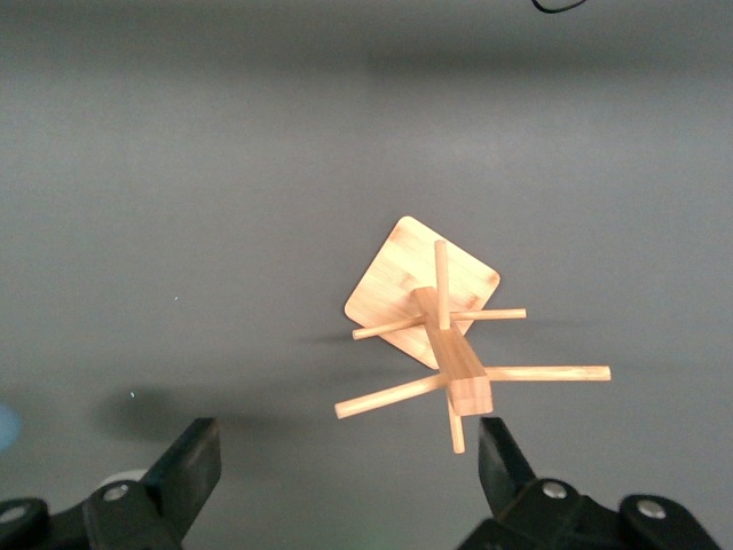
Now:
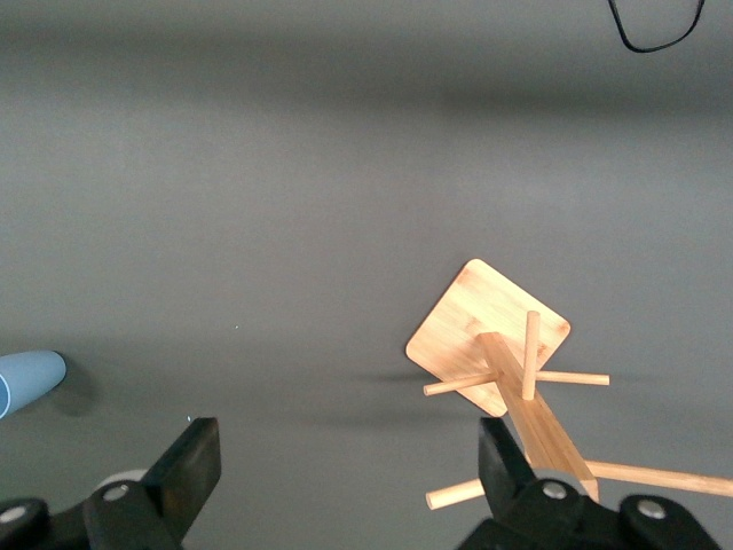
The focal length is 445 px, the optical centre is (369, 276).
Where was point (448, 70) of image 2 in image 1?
[370, 34]
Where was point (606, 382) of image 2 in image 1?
[523, 315]
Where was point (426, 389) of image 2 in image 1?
[354, 333]
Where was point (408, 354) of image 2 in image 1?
[347, 313]
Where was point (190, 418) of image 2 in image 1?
[134, 394]
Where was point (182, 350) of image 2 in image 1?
[122, 324]
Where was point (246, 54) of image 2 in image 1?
[169, 22]
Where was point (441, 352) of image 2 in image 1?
[378, 309]
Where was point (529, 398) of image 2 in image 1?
[445, 327]
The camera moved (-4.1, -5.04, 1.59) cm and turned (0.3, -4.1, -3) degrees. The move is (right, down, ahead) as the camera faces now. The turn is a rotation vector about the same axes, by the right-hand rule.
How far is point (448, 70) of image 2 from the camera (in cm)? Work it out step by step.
Same point in image 1: (370, 34)
Lens distortion: small
With the camera's turn undone = (370, 34) rotated by (-0.3, 4.1, 3) degrees = (414, 37)
Shift in x = 414 - 448 = -34 px
Pixels from centre = 414 - 369 = 45 px
Depth = (focal length × move right - pixels from centre × move ahead) / shift = (445 × (-4.1) - 45 × 1.59) / (-34) = (-1824.5 - 71.55) / (-34) = -1896.05 / (-34) = 55.8 cm
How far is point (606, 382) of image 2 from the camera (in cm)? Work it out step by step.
Same point in image 1: (523, 315)
Lens distortion: small
With the camera's turn undone = (523, 315) rotated by (-0.3, 4.1, 3) degrees = (557, 328)
Shift in y = 328 - 382 = -54 px
Pixels from centre = 328 - 276 = 52 px
Depth = (focal length × move down - pixels from centre × move ahead) / shift = (445 × (-5.04) - 52 × 1.59) / (-54) = (-2242.8 - 82.68) / (-54) = -2325.48 / (-54) = 43.1 cm
